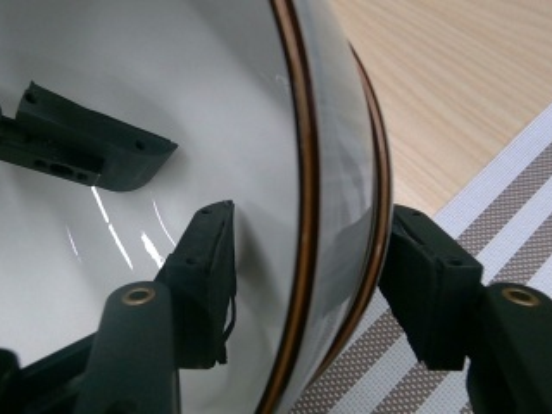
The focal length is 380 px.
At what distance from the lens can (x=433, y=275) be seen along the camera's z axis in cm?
7.1

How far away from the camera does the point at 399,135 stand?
20.5 cm

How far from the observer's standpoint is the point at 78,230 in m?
0.171

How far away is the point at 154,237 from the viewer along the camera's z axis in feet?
0.553

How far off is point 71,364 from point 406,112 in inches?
7.93

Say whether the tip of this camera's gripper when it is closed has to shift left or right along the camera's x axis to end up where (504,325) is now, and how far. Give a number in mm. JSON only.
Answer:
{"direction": "right", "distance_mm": 28}

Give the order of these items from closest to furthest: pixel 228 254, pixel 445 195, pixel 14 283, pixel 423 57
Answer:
1. pixel 228 254
2. pixel 14 283
3. pixel 445 195
4. pixel 423 57

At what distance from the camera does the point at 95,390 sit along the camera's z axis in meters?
0.047

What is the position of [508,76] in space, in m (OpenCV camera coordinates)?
(0.137, -0.077, 0.221)

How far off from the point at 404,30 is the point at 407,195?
0.121 metres

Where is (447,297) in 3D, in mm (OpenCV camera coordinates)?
(32, 17, 71)

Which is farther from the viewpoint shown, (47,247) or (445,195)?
(445,195)

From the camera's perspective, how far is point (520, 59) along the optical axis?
226mm

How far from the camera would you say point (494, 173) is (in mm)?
193

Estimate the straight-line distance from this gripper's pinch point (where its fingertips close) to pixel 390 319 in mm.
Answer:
79

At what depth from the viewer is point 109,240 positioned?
173 millimetres

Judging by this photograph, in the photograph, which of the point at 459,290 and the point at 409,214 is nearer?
the point at 459,290

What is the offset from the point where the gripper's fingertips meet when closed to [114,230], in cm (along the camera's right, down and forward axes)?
(-8.3, 0.4, 6.1)

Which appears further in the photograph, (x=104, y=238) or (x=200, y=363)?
(x=104, y=238)

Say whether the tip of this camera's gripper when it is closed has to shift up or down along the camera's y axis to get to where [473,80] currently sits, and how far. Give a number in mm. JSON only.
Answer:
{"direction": "up", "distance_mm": 81}

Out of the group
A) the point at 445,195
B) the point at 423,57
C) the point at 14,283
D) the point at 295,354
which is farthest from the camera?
the point at 423,57

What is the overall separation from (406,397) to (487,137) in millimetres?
141

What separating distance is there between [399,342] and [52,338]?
149mm

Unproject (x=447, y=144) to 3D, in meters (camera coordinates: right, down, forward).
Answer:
(0.093, -0.034, 0.202)

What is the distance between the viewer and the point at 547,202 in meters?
0.185

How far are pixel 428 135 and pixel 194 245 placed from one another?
167 mm

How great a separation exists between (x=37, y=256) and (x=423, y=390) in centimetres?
17.4
